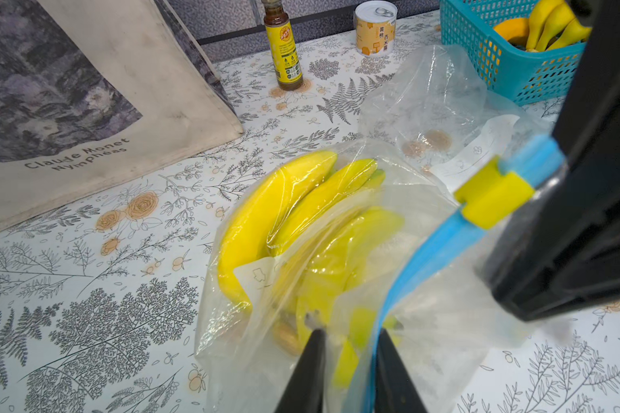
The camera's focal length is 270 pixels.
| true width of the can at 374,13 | 0.069 m. |
